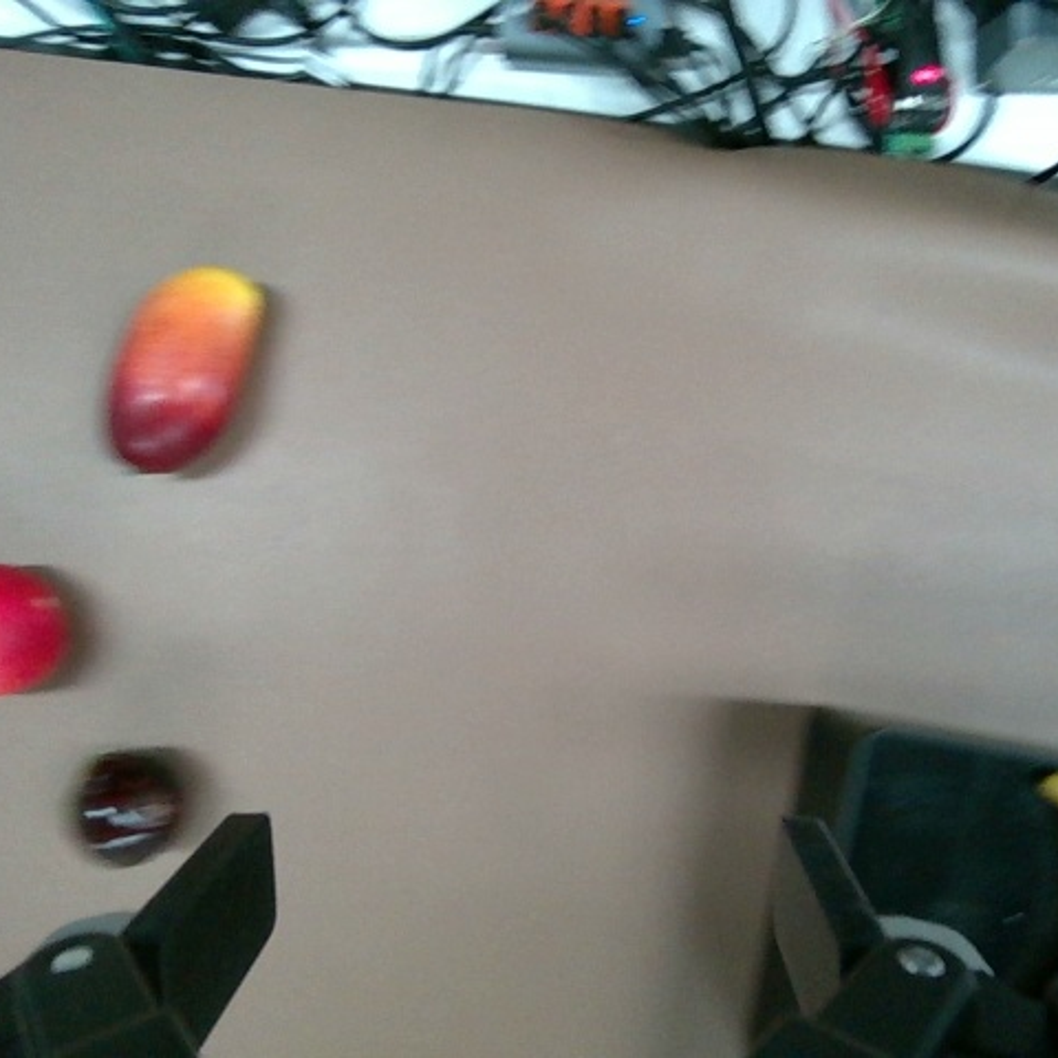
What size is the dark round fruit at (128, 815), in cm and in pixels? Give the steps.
Real size ~ 5.8 cm
Edges: (128, 752), (128, 862)
Size in pixels = 862 - 752 = 110 px
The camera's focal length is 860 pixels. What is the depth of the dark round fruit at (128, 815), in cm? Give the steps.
Depth = focal length * real size / size in pixels = 860 * 5.8 / 110 = 45.3 cm
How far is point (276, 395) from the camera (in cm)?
50.5
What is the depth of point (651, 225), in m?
0.52
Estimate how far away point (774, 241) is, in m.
0.52
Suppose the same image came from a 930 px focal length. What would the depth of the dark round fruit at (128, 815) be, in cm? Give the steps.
Depth = focal length * real size / size in pixels = 930 * 5.8 / 110 = 49.0 cm
